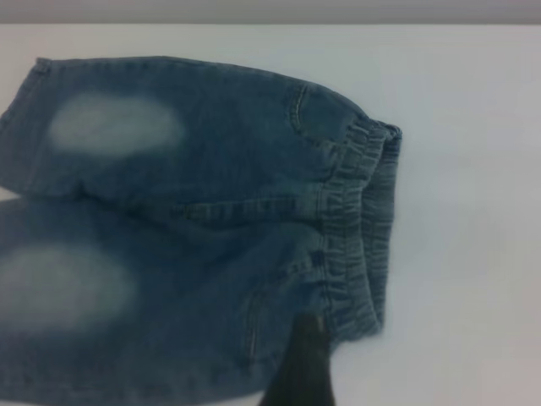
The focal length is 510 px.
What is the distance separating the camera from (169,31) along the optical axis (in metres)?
0.718

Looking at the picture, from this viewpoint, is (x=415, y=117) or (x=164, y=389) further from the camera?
(x=415, y=117)

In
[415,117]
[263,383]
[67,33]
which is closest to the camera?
[263,383]

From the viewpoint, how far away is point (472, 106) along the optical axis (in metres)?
0.568

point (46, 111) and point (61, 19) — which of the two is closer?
point (46, 111)

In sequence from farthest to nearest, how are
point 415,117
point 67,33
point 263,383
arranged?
point 67,33, point 415,117, point 263,383

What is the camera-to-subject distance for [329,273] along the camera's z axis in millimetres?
473

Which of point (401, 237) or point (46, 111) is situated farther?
point (46, 111)

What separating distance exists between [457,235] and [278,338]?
0.649 feet

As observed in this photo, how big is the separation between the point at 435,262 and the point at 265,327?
0.172 metres

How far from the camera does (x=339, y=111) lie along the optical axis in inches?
22.45

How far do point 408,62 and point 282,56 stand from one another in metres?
0.156

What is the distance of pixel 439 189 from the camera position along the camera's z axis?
1.716 ft

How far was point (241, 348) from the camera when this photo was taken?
1.524ft

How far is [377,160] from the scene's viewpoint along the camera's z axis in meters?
0.531

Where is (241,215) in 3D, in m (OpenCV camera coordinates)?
(-0.025, 0.007, 0.525)

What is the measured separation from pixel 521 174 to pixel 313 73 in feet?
0.872

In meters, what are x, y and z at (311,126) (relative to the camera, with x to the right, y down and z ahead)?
(0.051, -0.092, 0.575)

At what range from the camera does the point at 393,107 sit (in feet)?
1.929

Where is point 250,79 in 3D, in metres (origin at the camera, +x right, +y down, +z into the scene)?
(-0.019, -0.156, 0.626)

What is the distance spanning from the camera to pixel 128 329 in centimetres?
49.3

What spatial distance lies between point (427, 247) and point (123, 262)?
304mm

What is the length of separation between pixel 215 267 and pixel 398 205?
0.635ft
